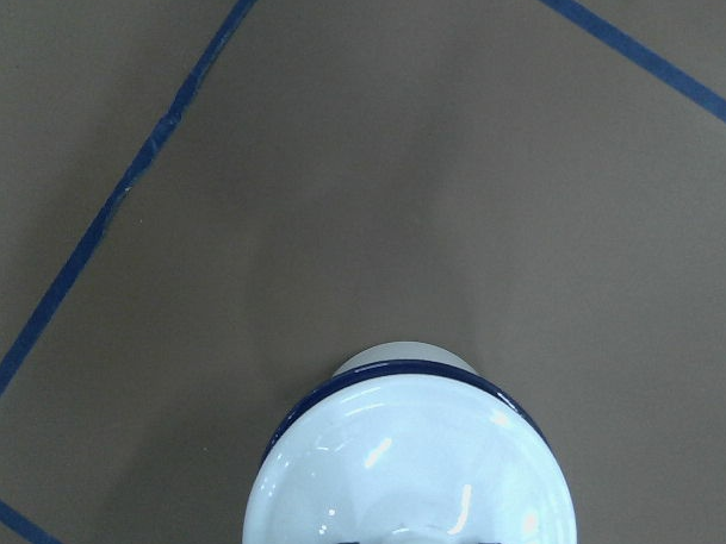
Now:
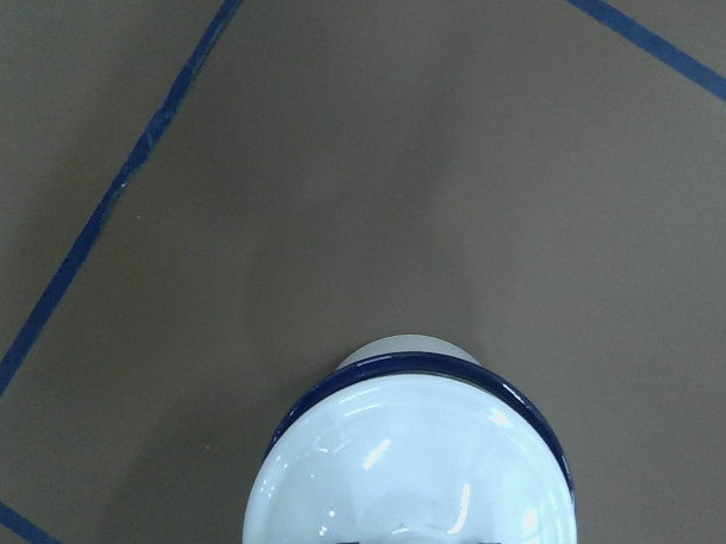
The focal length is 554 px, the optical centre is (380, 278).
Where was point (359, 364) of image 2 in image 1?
[357, 371]
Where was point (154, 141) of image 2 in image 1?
[158, 146]
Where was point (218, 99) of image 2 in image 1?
[223, 106]
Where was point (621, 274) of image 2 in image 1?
[616, 287]
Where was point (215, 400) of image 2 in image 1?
[213, 403]
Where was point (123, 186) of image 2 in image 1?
[126, 190]
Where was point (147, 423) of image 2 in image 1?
[145, 425]
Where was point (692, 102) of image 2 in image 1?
[688, 120]
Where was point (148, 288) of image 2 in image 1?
[149, 292]
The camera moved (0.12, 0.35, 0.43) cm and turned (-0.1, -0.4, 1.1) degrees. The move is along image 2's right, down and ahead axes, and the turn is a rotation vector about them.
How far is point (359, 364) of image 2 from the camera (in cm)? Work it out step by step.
Match in image 1: (357, 371)
Lens distortion: small
With the camera's turn undone = (357, 371) rotated by (0.1, 0.4, -1.1) degrees = (363, 370)
Parallax in y = 370 - 364 = 6 px, too small to triangulate
Depth ~ 18.9 cm
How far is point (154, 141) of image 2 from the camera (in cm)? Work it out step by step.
Match in image 1: (158, 146)
Lens distortion: small
With the camera's turn undone = (158, 146) rotated by (0.1, 0.4, -1.1) degrees = (160, 150)
Parallax in y = 150 - 141 = 9 px, too small to triangulate
Depth ~ 28.9 cm
